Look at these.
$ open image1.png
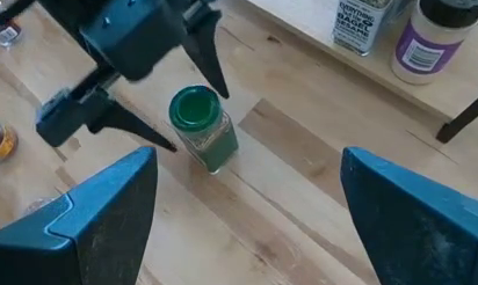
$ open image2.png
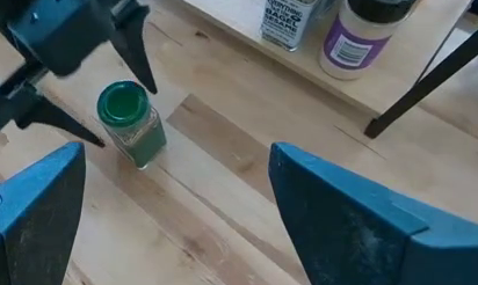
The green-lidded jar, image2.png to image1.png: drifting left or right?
right
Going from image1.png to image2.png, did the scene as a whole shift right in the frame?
no
